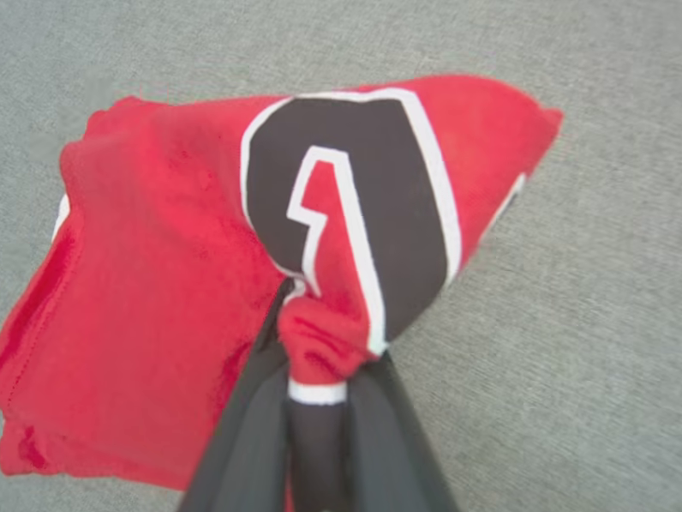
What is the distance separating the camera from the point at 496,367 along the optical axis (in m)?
0.169

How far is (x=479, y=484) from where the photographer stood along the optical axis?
160 mm

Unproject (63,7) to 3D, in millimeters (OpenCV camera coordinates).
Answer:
(-199, -179, 278)

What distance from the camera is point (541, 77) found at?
20.2cm

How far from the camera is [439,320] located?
176 mm

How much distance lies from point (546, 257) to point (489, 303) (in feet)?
0.096

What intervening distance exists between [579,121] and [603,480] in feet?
0.471

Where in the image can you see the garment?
[166, 286]

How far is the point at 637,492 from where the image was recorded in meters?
0.152

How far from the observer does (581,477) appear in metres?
0.156

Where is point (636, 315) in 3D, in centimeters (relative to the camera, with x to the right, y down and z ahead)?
(11.0, 2.2, 16.7)

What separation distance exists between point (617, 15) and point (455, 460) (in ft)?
0.720

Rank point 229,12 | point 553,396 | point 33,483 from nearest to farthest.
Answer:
point 553,396
point 33,483
point 229,12

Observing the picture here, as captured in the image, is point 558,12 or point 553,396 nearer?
point 553,396

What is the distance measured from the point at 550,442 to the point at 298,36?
22.6 cm

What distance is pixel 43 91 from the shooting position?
25.6 centimetres

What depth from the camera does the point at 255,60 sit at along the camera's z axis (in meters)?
0.230

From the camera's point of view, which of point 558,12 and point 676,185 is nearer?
point 676,185
